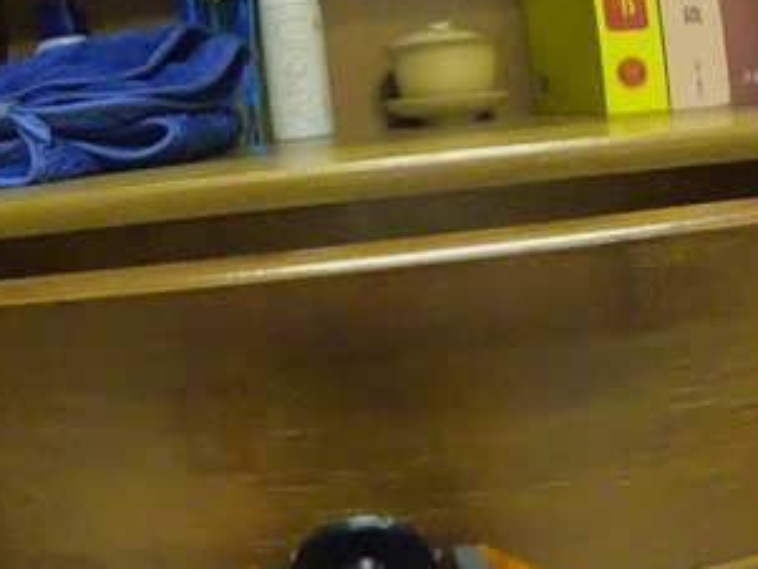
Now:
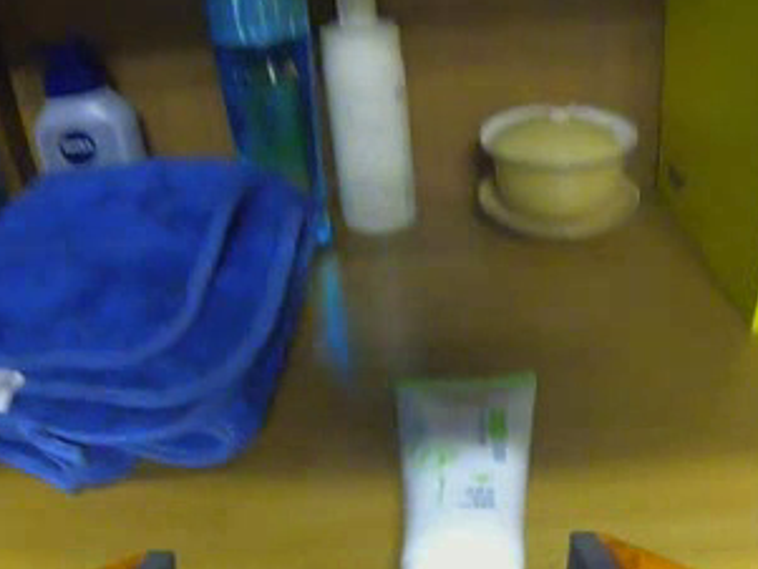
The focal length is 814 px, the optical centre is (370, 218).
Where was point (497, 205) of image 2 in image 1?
[398, 101]
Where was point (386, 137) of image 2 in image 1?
[307, 54]
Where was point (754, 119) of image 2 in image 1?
out of view
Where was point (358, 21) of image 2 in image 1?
out of view
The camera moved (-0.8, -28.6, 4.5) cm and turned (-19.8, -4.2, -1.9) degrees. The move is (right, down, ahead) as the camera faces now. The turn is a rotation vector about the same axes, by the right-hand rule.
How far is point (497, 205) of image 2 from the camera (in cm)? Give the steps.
In image 1: (398, 101)
Lens distortion: too large to triangulate
Depth by eye ~ 49.3 cm
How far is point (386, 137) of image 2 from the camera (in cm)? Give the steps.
In image 1: (307, 54)
Lens distortion: too large to triangulate
Depth by eye ~ 47.5 cm
